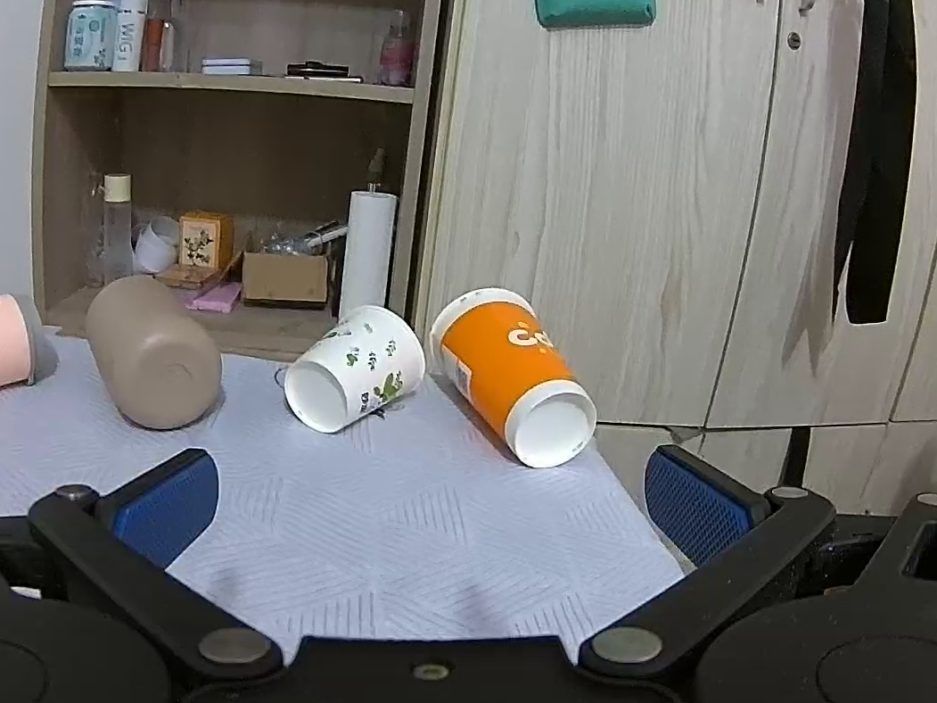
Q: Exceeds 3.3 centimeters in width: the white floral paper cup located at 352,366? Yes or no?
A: Yes.
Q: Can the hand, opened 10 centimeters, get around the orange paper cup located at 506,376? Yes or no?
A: Yes.
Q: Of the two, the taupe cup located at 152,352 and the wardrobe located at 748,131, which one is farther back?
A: The wardrobe.
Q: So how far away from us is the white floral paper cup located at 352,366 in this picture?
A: 41.7 centimeters.
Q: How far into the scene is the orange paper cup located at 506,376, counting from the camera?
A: 42.9 centimeters.
